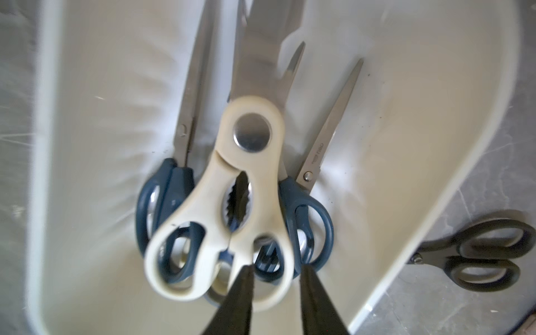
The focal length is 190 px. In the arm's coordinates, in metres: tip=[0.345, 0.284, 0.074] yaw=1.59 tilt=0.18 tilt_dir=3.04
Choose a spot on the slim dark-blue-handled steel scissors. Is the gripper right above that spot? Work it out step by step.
Slim dark-blue-handled steel scissors: pixel (168, 187)
Spot straight below the gripper: (272, 247)
Error right in the image ≈ -0.064 m
Error up in the image ≈ 0.031 m
Image right, in the arm's axes = (cos(yaw), sin(yaw)) = (cos(1.59), sin(1.59)) = (-0.019, 1.000)
Image up, in the arm's axes = (-sin(yaw), cos(yaw)) = (-1.000, -0.019)
Move = error right * image right + error up * image up = -0.064 * (-0.019, 1.000) + 0.031 * (-1.000, -0.019) = (-0.030, -0.065) m
Target = tip + move = (0.345, 0.284) + (-0.030, -0.065) = (0.315, 0.219) m
Distance to move = sqrt((-0.030)^2 + (-0.065)^2) = 0.072 m
Lined up (within 0.02 m)? 0.072 >= 0.02, so no
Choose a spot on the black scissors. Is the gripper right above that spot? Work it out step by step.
Black scissors: pixel (462, 251)
Spot straight below the gripper: (272, 247)
Error right in the image ≈ 0.173 m
Error up in the image ≈ -0.038 m
Image right, in the arm's axes = (cos(yaw), sin(yaw)) = (cos(1.59), sin(1.59)) = (-0.019, 1.000)
Image up, in the arm's axes = (-sin(yaw), cos(yaw)) = (-1.000, -0.019)
Move = error right * image right + error up * image up = 0.173 * (-0.019, 1.000) + (-0.038) * (-1.000, -0.019) = (0.035, 0.174) m
Target = tip + move = (0.345, 0.284) + (0.035, 0.174) = (0.380, 0.458) m
Distance to move = sqrt(0.035^2 + 0.174^2) = 0.177 m
Lined up (within 0.02 m)? 0.177 >= 0.02, so no
